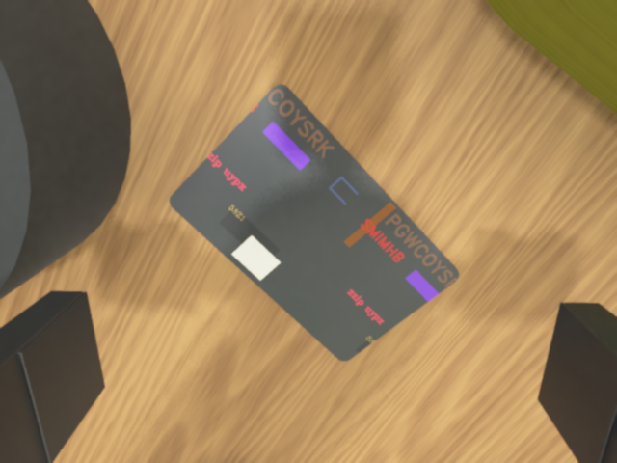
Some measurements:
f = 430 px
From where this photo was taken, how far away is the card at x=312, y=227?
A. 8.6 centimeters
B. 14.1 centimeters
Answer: B
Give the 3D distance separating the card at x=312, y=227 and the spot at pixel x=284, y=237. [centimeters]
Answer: 1.0 centimeters
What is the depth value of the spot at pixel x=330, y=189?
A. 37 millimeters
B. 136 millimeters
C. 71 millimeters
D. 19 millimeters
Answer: B
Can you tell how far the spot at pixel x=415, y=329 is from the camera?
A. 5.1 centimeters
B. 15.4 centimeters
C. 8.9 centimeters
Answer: B
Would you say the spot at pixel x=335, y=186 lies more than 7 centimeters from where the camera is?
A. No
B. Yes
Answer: B
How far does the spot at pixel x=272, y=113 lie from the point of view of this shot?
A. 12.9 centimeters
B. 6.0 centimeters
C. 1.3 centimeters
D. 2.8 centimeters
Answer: A
